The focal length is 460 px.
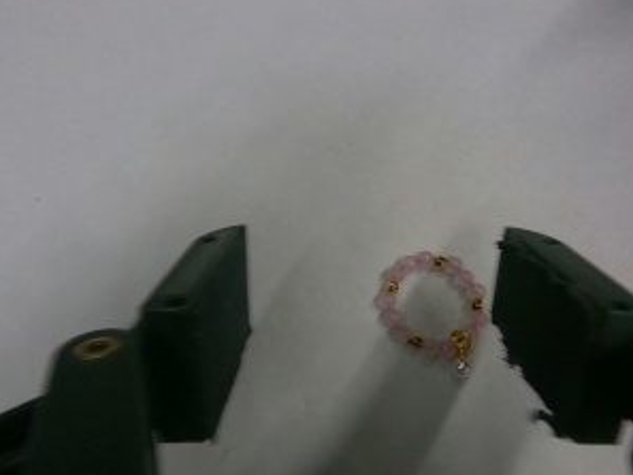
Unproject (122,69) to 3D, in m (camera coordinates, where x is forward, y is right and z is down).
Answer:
(0.145, -0.060, -0.052)

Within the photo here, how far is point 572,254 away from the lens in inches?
3.29

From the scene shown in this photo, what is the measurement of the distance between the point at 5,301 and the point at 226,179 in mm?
64

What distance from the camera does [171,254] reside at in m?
0.123

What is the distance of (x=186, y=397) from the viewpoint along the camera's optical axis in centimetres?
7.1

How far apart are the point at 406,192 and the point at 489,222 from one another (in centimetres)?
2.5

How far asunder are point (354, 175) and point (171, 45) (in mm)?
73

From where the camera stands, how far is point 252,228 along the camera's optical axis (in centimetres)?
12.6

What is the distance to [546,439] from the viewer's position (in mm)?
107

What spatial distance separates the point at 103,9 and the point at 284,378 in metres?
0.132

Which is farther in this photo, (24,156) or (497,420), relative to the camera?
(24,156)

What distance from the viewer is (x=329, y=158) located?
0.134 m

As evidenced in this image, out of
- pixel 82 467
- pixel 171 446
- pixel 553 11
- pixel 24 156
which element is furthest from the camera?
pixel 553 11

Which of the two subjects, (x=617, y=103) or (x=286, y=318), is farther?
(x=617, y=103)

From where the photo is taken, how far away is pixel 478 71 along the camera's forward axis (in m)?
0.147

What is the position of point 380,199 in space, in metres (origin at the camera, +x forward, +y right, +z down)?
(0.130, 0.018, -0.011)

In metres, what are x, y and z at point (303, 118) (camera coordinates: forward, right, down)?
(0.139, -0.004, -0.036)

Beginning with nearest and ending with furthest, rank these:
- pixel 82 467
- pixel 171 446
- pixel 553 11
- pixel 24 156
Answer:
pixel 82 467 → pixel 171 446 → pixel 24 156 → pixel 553 11

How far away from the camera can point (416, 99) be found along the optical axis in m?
0.142

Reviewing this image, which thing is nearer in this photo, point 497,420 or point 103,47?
point 497,420

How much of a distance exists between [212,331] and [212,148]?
73mm

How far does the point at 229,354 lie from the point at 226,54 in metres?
0.101

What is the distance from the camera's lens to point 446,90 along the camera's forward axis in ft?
0.471
